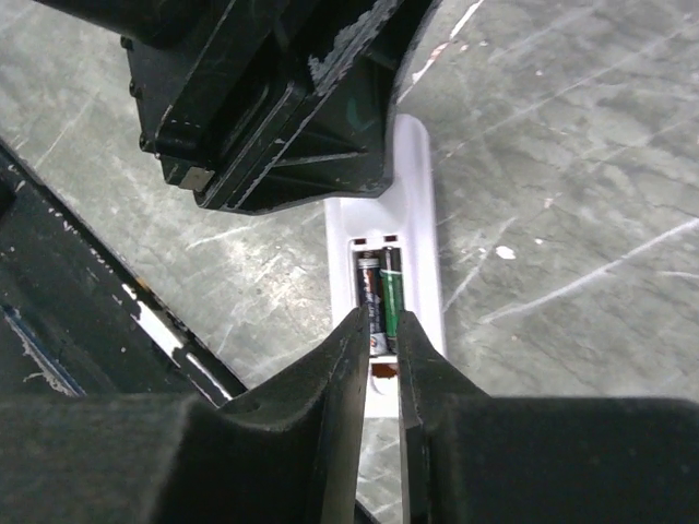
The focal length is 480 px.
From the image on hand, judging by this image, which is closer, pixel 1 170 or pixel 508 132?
pixel 508 132

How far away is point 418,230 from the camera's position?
20.0 centimetres

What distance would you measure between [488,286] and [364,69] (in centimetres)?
11.5

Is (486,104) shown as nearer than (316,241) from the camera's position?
Yes

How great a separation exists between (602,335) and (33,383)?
0.961ft

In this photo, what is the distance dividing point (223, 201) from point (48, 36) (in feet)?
0.74

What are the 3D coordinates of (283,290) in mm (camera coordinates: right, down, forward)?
(-32, 14, 238)

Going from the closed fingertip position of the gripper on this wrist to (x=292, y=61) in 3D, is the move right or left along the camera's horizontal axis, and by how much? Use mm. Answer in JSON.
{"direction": "left", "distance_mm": 24}

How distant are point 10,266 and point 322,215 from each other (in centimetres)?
18.8

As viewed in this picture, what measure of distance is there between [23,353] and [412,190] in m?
0.23

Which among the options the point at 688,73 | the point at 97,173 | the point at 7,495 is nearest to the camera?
the point at 7,495

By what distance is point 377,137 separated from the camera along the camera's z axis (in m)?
0.16

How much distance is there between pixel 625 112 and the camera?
0.629 ft

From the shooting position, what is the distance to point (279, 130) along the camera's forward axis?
0.406ft

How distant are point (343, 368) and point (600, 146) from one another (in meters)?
0.16

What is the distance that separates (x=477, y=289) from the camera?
0.21 metres

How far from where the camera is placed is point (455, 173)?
21.3cm

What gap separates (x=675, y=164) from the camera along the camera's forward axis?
18.5 cm

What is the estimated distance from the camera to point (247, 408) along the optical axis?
75 millimetres

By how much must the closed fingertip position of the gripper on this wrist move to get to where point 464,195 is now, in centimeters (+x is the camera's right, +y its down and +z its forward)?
(4.2, -4.8, 6.3)

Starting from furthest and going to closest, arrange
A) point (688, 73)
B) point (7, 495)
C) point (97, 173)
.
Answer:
point (97, 173) > point (688, 73) > point (7, 495)

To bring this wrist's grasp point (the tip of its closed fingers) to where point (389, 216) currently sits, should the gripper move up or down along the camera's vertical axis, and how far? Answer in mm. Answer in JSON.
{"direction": "up", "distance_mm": 37}

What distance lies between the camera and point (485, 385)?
208mm

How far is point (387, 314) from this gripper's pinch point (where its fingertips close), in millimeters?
53

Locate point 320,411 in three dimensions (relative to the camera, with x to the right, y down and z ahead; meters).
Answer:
(-0.004, 0.023, 0.074)

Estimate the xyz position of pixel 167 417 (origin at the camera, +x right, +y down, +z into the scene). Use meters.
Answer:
(-0.013, 0.011, 0.034)

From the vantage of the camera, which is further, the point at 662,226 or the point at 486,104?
the point at 486,104
